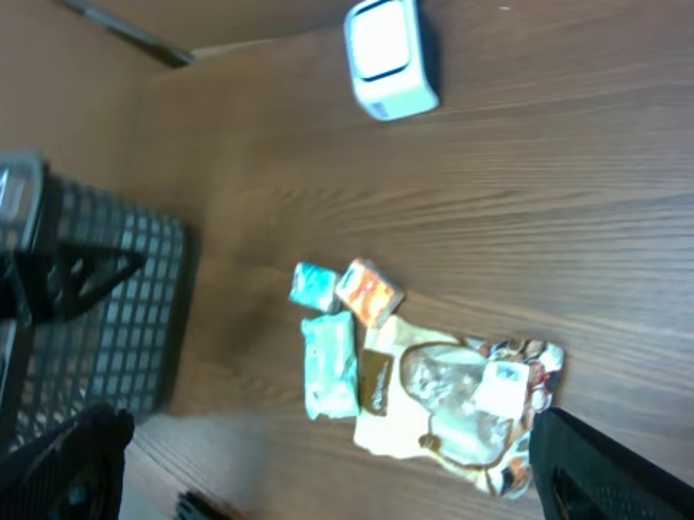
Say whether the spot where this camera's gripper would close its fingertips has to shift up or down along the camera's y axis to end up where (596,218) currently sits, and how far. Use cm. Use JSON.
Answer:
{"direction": "up", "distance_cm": 7.3}

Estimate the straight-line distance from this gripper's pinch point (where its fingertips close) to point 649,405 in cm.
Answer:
40.7

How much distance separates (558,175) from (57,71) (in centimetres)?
106.4

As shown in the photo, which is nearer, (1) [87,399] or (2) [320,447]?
(2) [320,447]

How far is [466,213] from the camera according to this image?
0.524 m

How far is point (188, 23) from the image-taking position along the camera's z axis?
33.89 inches

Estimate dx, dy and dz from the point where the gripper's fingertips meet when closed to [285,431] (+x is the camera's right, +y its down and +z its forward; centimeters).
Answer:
(-8.1, 19.8, 53.8)

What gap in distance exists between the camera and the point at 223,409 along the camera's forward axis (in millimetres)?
714

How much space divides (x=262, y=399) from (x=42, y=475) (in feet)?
2.058

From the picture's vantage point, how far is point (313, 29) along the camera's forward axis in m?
0.741

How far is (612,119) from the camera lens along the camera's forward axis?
0.449m

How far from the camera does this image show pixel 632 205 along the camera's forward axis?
1.405 feet

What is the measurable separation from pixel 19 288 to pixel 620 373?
0.517 metres

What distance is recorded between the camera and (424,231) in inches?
21.75

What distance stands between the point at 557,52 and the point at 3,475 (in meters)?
0.562

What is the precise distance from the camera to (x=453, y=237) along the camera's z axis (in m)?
0.530

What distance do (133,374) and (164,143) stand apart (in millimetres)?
475

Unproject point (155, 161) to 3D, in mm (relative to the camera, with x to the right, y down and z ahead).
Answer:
(-395, -204, 955)

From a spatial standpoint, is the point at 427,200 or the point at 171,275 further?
the point at 171,275

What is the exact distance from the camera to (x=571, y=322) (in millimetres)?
443

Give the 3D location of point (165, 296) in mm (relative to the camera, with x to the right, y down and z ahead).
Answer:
(-291, 59, 746)

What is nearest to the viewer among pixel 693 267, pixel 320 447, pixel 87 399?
pixel 693 267

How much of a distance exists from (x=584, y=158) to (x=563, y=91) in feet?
0.254

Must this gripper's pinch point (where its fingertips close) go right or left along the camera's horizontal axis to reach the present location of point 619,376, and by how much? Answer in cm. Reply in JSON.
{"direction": "right", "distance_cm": 24.1}

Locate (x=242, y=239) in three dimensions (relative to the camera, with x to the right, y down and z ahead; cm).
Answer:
(-16.8, -3.4, 75.0)

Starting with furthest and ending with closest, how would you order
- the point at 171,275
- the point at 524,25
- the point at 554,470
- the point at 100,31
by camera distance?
the point at 100,31
the point at 171,275
the point at 524,25
the point at 554,470

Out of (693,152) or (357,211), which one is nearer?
(693,152)
